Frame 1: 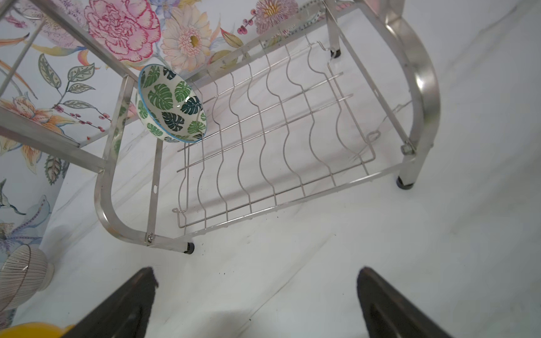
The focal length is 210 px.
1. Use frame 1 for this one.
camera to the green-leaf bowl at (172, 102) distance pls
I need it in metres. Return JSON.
{"value_m": 0.345}
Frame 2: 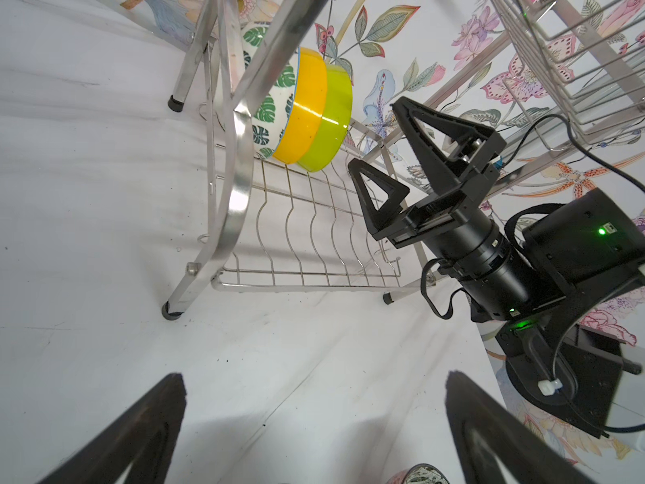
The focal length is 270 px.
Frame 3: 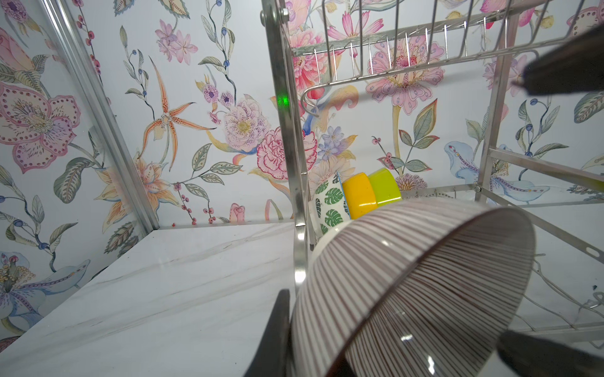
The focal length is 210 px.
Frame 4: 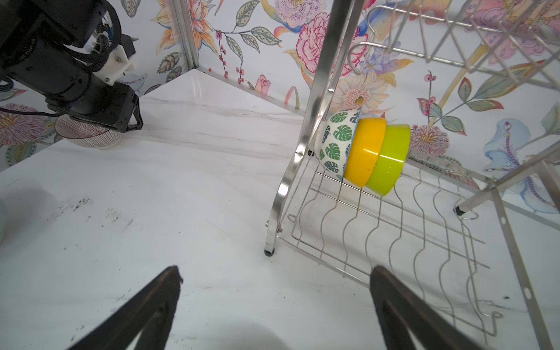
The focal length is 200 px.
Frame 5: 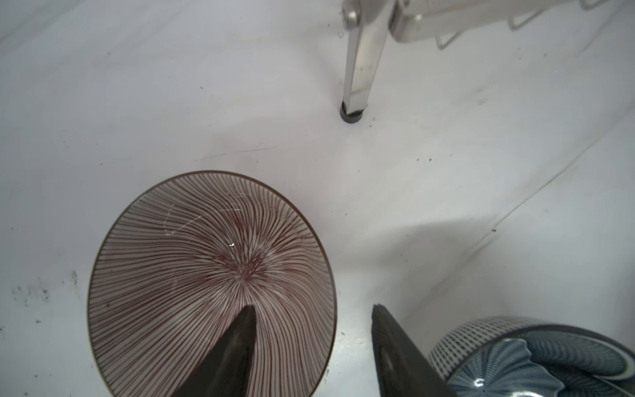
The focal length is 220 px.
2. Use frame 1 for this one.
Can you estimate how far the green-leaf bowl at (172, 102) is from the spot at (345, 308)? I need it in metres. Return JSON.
{"value_m": 0.366}
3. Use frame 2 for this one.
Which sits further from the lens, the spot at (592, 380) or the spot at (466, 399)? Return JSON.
{"value": "spot at (592, 380)"}
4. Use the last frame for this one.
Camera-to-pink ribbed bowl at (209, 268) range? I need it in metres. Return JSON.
{"value_m": 0.146}
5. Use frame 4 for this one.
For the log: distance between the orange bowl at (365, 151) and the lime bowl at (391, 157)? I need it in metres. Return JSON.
{"value_m": 0.035}
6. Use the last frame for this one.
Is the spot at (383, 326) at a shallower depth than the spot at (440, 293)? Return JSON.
{"value": true}
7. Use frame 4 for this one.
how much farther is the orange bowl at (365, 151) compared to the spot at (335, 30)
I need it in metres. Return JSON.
{"value_m": 0.136}
